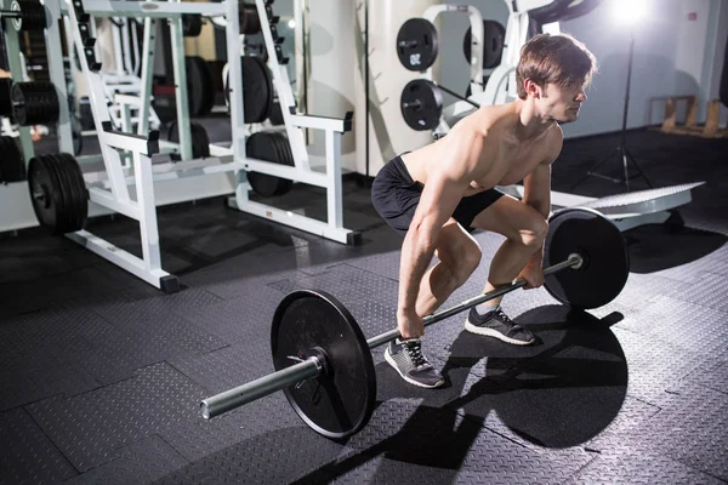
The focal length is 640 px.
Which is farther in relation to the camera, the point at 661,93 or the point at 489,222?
the point at 661,93

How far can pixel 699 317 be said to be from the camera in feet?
8.39

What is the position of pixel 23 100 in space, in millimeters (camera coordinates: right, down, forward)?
(-1706, -715, 3209)

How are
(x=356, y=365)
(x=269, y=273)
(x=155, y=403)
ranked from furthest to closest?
1. (x=269, y=273)
2. (x=155, y=403)
3. (x=356, y=365)

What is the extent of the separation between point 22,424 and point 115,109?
4.53 m

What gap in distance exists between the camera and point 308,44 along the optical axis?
480 centimetres

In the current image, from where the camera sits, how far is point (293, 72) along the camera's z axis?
5.84 m

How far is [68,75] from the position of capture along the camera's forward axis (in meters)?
5.43

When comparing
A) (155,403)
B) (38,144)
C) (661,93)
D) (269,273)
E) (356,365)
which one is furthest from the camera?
(661,93)

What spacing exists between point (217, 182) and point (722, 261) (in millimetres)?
3141

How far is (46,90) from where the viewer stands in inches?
129

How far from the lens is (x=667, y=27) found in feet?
24.3

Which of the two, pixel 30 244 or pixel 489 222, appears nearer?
pixel 489 222

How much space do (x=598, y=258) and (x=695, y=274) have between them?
0.93 m

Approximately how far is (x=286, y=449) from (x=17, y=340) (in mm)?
1314

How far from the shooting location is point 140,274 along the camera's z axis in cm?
304

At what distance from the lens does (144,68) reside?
4.16m

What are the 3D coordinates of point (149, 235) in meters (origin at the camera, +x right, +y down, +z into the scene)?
(-0.99, -0.03, 2.95)

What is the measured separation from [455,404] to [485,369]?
0.85ft

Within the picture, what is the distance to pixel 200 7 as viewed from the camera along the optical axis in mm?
3699

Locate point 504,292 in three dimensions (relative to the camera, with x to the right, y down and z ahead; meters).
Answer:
(0.47, 0.17, 2.12)

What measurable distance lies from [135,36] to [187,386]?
17.4 feet

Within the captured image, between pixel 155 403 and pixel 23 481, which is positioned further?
pixel 155 403
